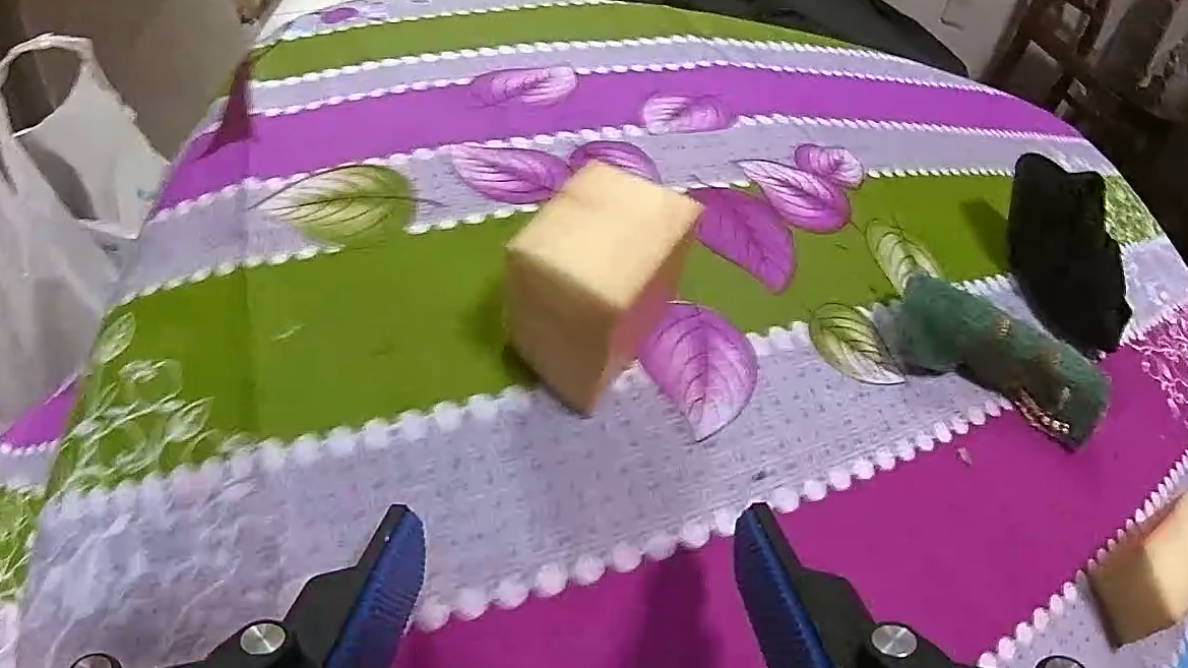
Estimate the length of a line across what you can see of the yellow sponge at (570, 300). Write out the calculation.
True size ≈ 5.4 cm
Endpoints: (529, 365), (648, 181)
Apparent size = √((648 - 529)² + (365 - 181)²) = 219 px
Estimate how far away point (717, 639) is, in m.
0.127
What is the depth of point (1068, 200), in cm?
18.9
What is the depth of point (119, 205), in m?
0.432
